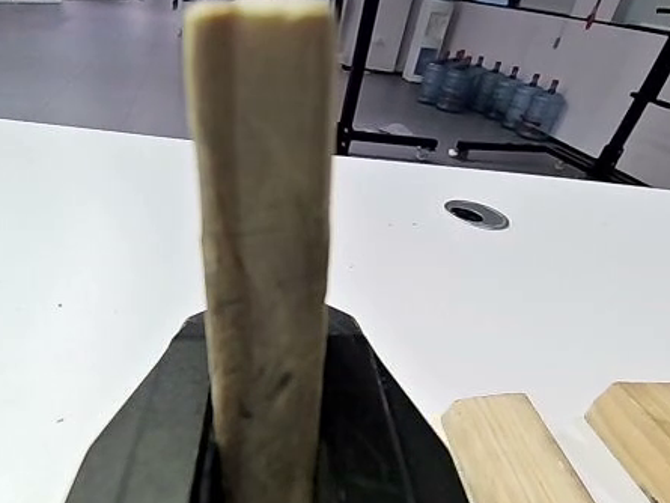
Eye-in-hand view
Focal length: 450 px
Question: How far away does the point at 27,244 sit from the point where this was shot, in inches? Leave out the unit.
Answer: 10.6

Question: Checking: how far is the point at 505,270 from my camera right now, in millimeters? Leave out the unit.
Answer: 367

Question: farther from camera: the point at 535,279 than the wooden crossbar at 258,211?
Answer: Yes.

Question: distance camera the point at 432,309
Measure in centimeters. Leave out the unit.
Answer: 30.1

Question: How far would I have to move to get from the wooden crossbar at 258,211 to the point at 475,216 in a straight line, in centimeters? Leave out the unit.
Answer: 42.2

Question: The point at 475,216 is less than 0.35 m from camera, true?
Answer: No.

